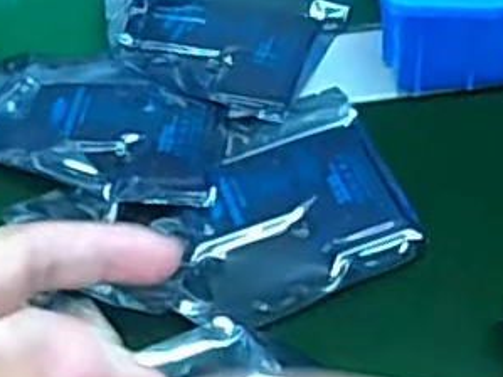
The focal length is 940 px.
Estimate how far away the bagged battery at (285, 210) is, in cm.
36.2
